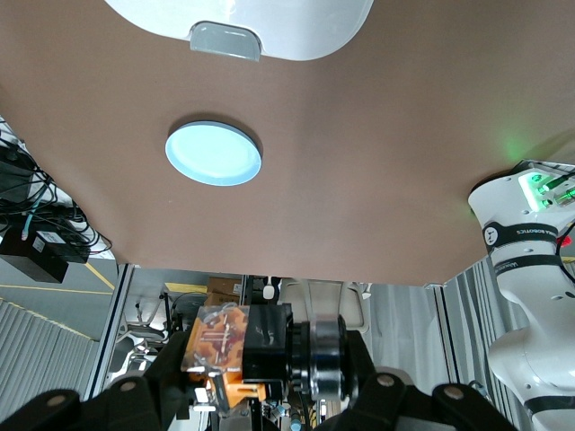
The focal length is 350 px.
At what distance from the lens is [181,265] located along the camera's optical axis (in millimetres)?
1256

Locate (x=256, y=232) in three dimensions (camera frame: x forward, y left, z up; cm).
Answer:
(100.1, 9.5, -4.4)

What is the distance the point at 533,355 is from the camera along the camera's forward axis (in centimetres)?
58.4

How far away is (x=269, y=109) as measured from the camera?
1.954 ft

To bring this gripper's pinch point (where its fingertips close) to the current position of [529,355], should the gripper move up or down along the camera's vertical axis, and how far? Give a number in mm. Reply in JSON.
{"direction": "down", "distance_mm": 177}

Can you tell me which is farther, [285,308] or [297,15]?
[297,15]

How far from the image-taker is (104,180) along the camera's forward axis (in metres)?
0.801

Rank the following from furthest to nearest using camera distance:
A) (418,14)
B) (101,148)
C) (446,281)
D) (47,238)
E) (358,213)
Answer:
(446,281) → (47,238) → (358,213) → (101,148) → (418,14)

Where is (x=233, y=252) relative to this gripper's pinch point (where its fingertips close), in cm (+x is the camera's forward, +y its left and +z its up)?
(97.5, 17.4, -5.8)

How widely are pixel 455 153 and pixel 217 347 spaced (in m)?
0.663

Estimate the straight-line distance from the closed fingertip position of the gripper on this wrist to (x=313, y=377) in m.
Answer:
0.038

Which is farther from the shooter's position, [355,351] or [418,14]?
[418,14]

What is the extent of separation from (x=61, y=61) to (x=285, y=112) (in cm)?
35.3

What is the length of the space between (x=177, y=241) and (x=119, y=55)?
0.663m

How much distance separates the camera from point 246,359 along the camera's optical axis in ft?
0.427

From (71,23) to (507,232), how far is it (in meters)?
0.823

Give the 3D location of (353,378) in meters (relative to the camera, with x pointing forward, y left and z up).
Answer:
(0.124, -0.023, -0.058)

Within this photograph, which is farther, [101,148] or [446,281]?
[446,281]

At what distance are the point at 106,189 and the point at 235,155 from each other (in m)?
0.366

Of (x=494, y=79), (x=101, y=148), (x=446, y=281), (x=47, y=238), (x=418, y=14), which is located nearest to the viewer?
(x=418, y=14)

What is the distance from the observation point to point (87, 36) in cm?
48.7

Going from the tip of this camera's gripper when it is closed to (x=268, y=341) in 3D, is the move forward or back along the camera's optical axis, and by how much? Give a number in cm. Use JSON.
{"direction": "back", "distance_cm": 2.9}

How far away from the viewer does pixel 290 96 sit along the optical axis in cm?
56.8

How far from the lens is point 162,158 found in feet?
2.371

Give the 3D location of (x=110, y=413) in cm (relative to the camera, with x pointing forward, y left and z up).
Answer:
(9.6, 5.0, -5.5)

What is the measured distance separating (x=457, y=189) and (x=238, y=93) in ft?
1.724

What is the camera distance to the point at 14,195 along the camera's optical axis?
34.52 inches
